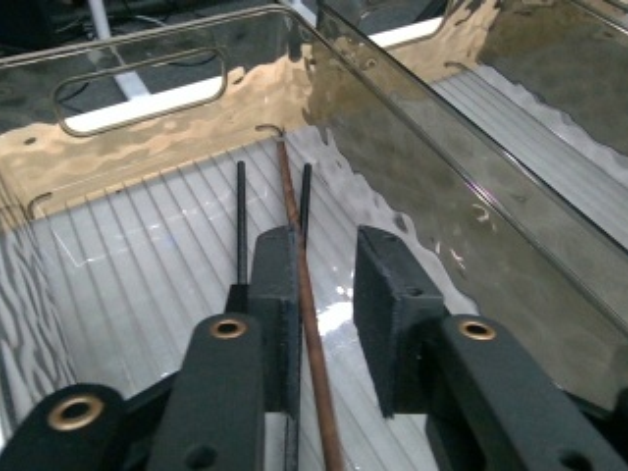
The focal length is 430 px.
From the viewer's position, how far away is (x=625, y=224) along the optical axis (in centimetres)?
26.1

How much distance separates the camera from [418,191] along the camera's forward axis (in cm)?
17.9

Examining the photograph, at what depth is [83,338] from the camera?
0.576 feet

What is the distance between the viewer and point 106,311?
184 mm

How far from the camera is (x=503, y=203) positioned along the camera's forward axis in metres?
0.176

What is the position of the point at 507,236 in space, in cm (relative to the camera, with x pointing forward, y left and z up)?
(14.9, -6.6, 0.0)

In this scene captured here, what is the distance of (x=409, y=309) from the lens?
79 millimetres

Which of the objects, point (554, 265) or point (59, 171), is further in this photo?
point (59, 171)

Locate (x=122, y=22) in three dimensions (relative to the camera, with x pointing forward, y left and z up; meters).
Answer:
(1.443, 0.671, 0.747)

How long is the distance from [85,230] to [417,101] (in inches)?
6.68

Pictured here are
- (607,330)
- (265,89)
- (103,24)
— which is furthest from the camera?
(103,24)

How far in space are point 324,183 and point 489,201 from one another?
0.351ft

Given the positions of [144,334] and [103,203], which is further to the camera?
[103,203]

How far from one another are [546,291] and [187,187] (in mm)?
174

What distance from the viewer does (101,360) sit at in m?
0.171

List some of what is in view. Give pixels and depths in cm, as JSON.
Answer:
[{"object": "brown chopstick", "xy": [295, 214], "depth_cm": 22.6}, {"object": "bin", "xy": [167, 148], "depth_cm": 22.8}]

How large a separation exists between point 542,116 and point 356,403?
24.8 cm

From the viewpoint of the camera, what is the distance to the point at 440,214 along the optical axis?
174 mm
